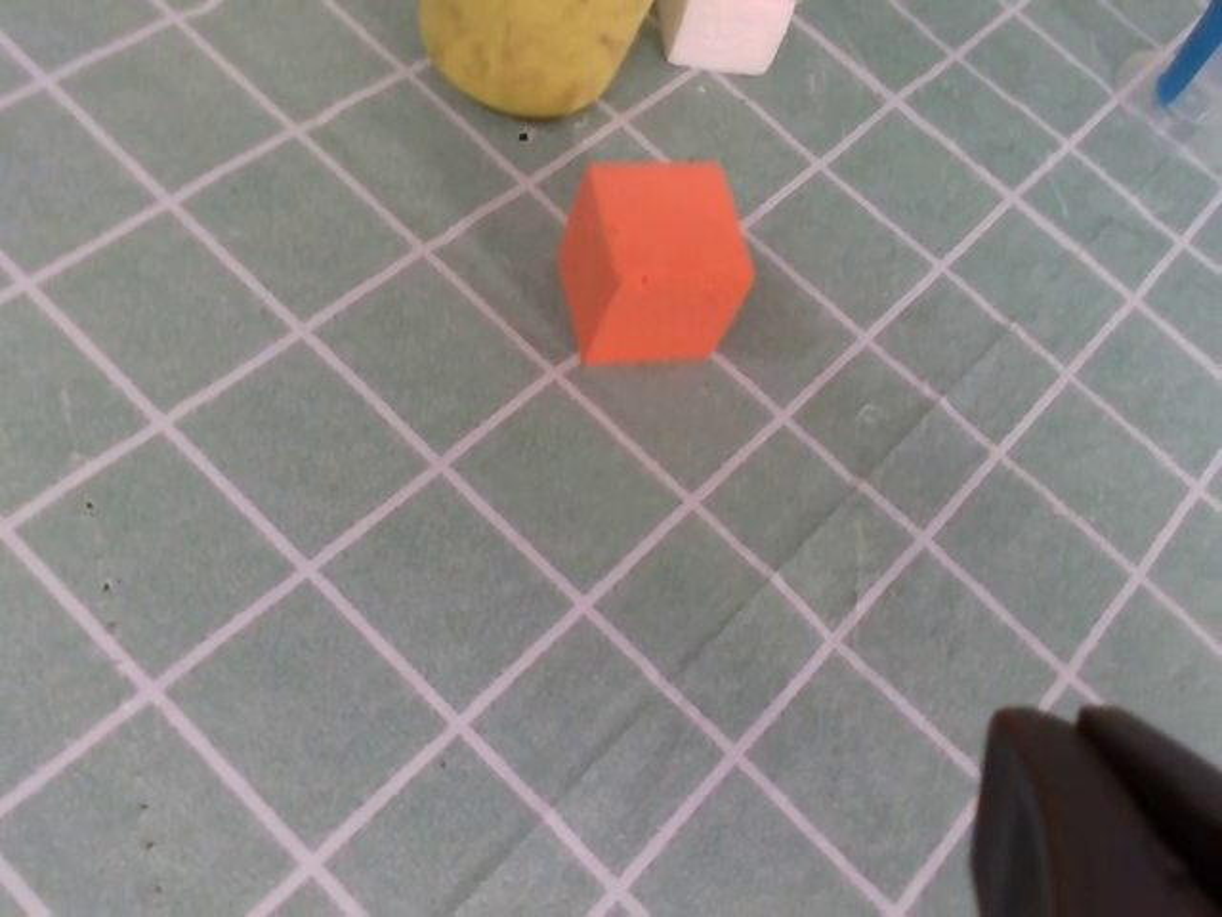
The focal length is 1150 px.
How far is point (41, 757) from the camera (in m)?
0.224
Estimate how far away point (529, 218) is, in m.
0.315
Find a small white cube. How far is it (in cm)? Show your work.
Location: (728, 37)
Edges: (663, 37), (783, 37)
Size in pixels = 783 − 663 = 120 px
Real size ≈ 3.6 cm
Distance from the camera = focal length × real size / size in pixels = 1150 × 3.6 / 120 = 34.5 cm
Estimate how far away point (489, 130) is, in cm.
32.5
